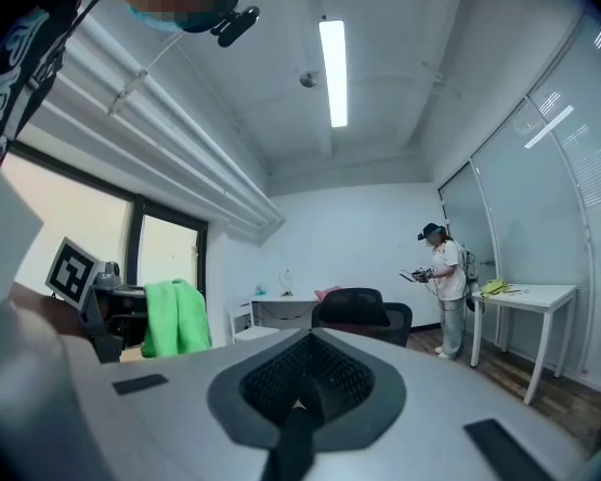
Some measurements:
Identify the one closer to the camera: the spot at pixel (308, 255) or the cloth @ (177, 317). The cloth @ (177, 317)
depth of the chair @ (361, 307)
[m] 0.7 m
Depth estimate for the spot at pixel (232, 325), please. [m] 1.8 m
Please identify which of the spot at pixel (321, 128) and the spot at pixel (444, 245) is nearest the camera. The spot at pixel (444, 245)
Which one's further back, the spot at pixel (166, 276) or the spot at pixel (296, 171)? The spot at pixel (296, 171)
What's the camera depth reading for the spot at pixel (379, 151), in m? 2.8 m
